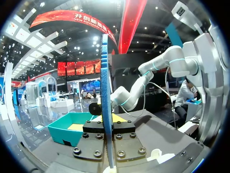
Judging from the image, how far is pixel column 115, row 40 from pixel column 118, row 72? (Unit: meters) I get 3.0 meters.
Between pixel column 79, row 62 and pixel column 85, row 84, how far is it? (Unit: meters) Close to 2.1 meters.
how far away is pixel column 79, row 62 from the camera in this shot
(Unit: meters) I'd estimate 6.2 meters.
For this image, determine the depth of pixel column 75, row 79. (Unit: meters) It's roughly 6.2 meters from the lens.
Is pixel column 85, row 84 farther from the camera than pixel column 118, row 72, or is it the other way around? That would be pixel column 85, row 84.
For my depth test, please say which of pixel column 64, row 59 and pixel column 115, row 40 is the farther object. Pixel column 64, row 59 is farther.
How far is it from pixel column 64, row 59 over to pixel column 57, row 64? (Unit: meters) About 1.0 meters.
